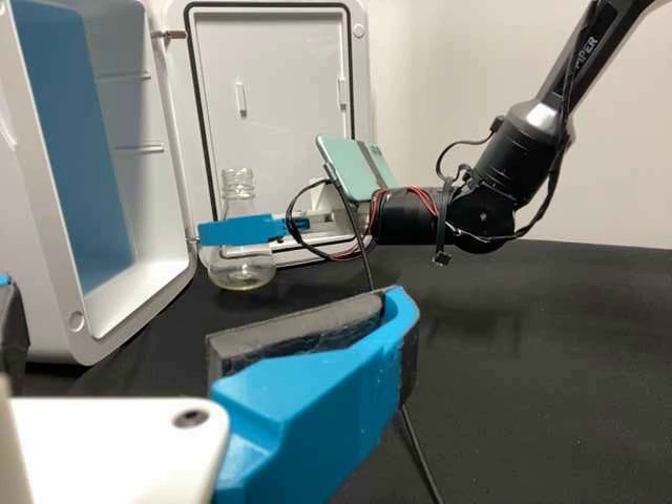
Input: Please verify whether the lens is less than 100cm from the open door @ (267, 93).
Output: yes
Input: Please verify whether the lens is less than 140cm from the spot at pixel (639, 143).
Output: yes
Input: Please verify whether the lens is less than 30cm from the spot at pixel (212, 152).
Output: no
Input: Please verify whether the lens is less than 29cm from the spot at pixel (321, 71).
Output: no
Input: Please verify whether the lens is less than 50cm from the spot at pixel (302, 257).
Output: no
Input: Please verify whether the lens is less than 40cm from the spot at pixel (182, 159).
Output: no
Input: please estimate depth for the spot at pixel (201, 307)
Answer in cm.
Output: 57.9cm
